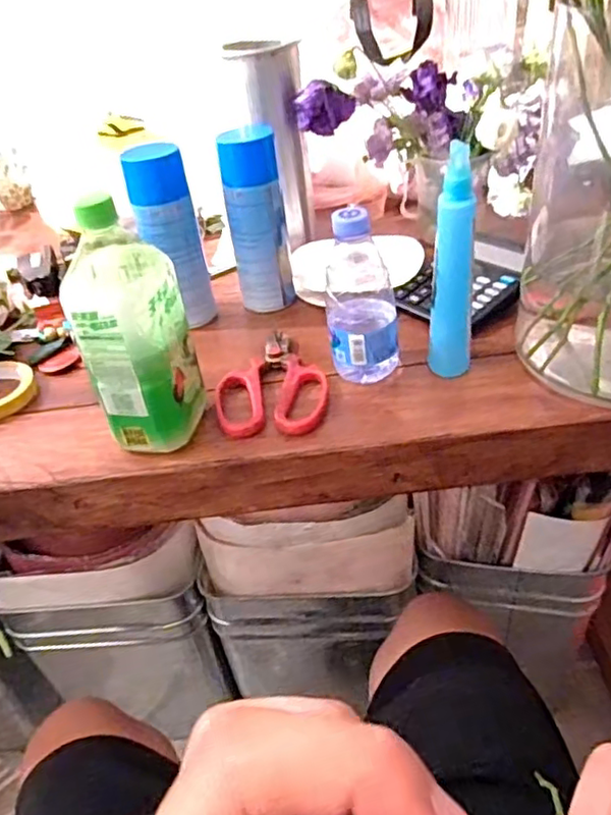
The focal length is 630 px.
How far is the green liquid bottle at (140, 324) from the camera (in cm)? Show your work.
Opposite edges: (88, 196), (173, 452)
Actual size across the line of sight ≈ 22.5 cm
Size in pixels = sqrt((173 - 88)^2 + (452 - 196)^2) = 270 px
Distance = focal length * actual size / size in pixels = 630 * 22.5 / 270 = 52.5 cm
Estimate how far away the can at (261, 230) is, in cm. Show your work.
Opposite edges: (243, 126), (271, 313)
Actual size across the line of sight ≈ 21.3 cm
Size in pixels = sqrt((271 - 243)^2 + (313 - 126)^2) = 189 px
Distance = focal length * actual size / size in pixels = 630 * 21.3 / 189 = 71.0 cm
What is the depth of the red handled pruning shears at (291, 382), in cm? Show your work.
Opposite edges: (215, 389), (328, 388)
Actual size across the line of sight ≈ 11.1 cm
Size in pixels = sqrt((328 - 215)^2 + (389 - 388)^2) = 113 px
Distance = focal length * actual size / size in pixels = 630 * 11.1 / 113 = 61.9 cm
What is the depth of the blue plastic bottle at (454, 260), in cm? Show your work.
Opposite edges: (459, 140), (448, 378)
Actual size across the line of sight ≈ 20.7 cm
Size in pixels = sqrt((459 - 448)^2 + (378 - 140)^2) = 238 px
Distance = focal length * actual size / size in pixels = 630 * 20.7 / 238 = 54.8 cm
